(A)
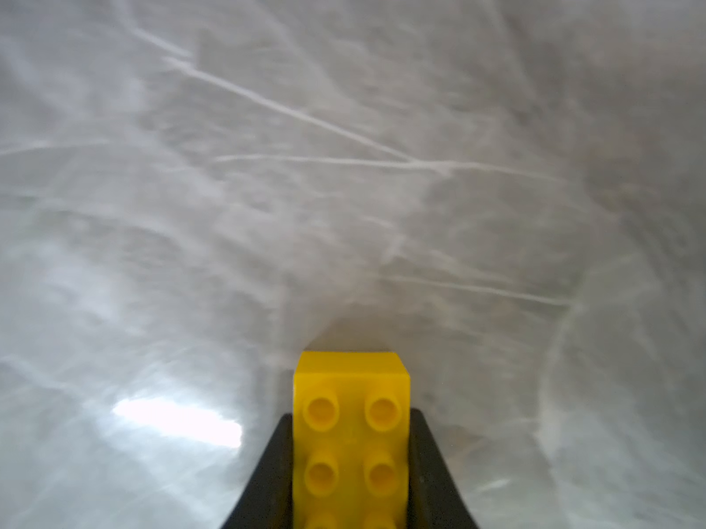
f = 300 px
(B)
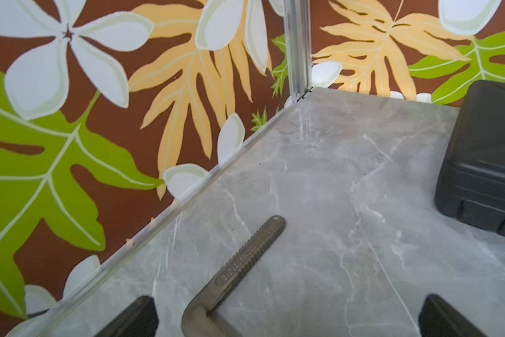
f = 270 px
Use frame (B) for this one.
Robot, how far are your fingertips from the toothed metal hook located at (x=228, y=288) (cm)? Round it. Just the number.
14
